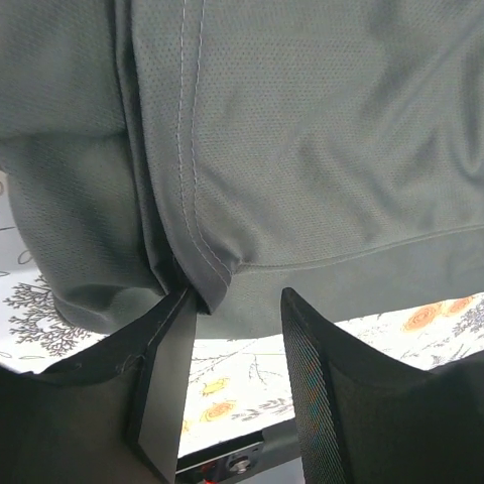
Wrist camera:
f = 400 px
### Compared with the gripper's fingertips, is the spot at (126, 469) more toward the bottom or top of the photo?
bottom

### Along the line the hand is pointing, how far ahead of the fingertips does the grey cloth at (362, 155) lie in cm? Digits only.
5.6

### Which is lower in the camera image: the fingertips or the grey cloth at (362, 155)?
the fingertips

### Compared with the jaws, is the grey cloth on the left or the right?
right

